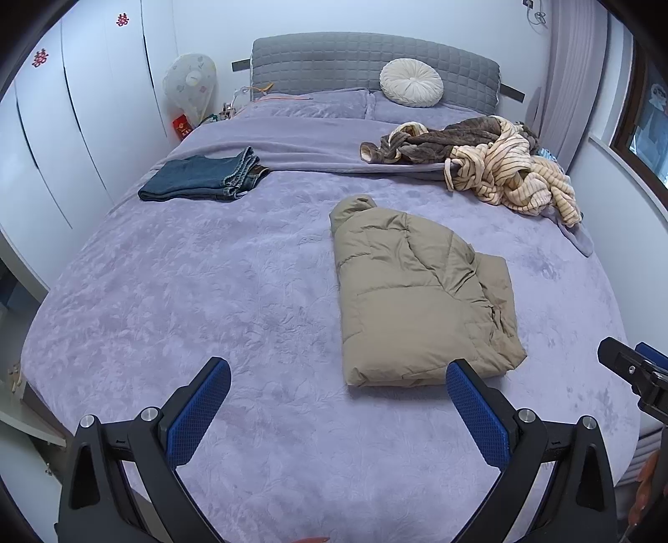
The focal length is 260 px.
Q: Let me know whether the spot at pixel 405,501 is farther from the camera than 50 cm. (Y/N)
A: N.
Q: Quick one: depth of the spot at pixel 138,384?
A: 33.9 cm.
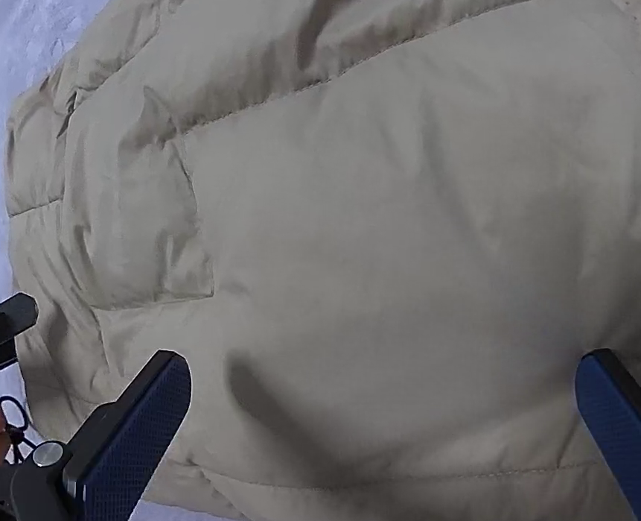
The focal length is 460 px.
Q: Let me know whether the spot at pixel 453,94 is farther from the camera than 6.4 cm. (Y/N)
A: Y.
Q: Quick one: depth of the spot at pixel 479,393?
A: 11.5 cm.
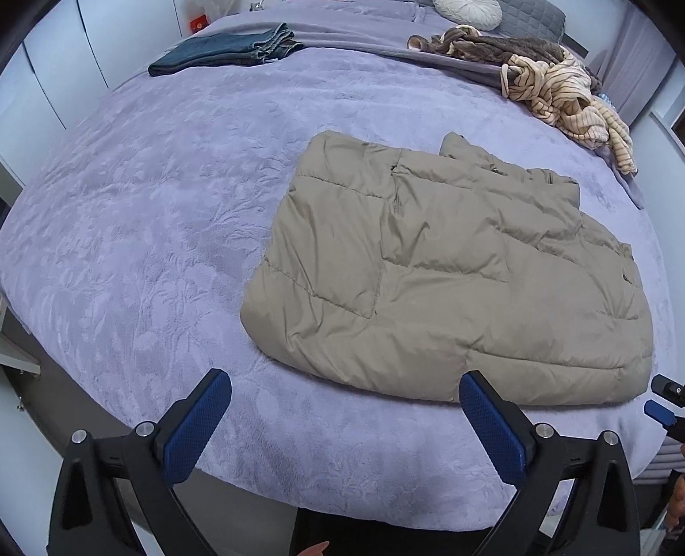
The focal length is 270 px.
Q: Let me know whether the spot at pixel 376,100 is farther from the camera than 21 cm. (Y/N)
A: Y.
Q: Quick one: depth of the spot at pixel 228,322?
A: 26.0 cm.
